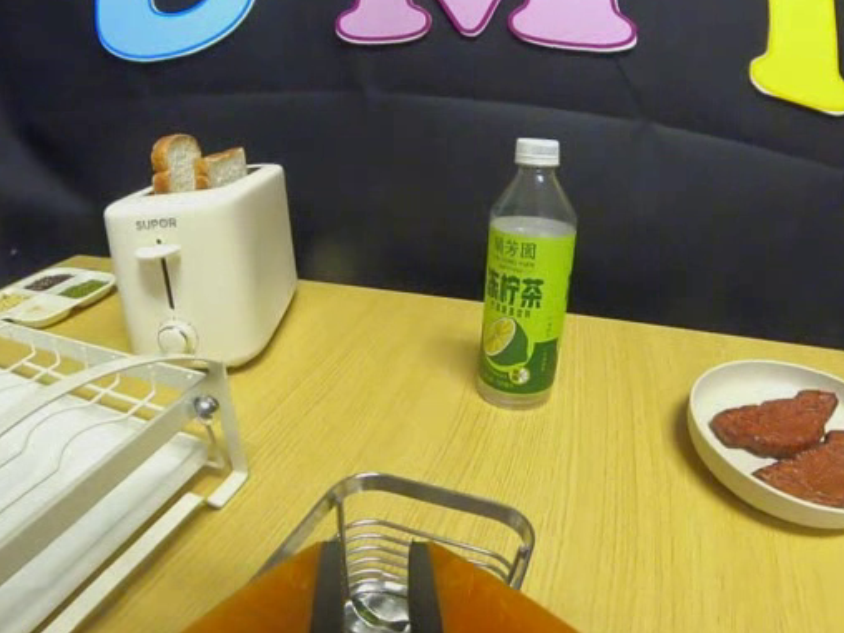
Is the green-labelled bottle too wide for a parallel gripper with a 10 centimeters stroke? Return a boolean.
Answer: False
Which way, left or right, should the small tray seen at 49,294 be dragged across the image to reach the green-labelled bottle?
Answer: Right.
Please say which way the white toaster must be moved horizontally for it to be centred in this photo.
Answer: Right.
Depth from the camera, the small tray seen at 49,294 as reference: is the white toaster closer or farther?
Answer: Closer.
